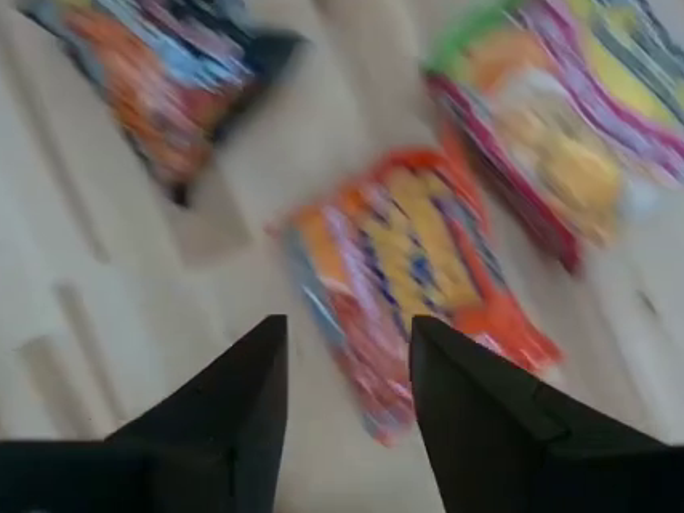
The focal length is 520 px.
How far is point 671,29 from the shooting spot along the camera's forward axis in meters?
0.280

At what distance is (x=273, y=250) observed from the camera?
310mm

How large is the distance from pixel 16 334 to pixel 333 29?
0.280 metres

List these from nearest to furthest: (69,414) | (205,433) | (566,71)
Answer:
(205,433), (566,71), (69,414)

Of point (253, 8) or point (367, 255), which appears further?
point (253, 8)

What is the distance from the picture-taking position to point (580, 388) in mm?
302

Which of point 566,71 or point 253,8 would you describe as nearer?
point 566,71

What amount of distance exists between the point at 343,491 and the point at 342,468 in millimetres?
14

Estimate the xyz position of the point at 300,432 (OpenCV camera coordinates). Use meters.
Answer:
(-0.026, 0.107, 0.319)

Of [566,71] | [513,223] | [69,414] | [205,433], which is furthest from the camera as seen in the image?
[69,414]

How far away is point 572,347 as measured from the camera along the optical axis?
301mm

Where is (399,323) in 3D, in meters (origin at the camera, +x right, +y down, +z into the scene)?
(0.027, 0.032, 0.257)

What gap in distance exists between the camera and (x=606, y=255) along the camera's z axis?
29.4cm

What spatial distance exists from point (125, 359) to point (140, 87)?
0.169 m

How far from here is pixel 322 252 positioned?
0.271 meters

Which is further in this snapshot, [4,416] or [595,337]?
[4,416]

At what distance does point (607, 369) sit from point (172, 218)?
267 millimetres

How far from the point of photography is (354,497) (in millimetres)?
320

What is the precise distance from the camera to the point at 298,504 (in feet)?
1.062

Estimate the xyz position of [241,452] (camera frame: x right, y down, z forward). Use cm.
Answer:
(-1.2, 2.3, 6.1)

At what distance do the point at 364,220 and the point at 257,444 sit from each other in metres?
0.204

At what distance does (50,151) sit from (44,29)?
7.5 centimetres

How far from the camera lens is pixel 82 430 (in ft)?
1.091
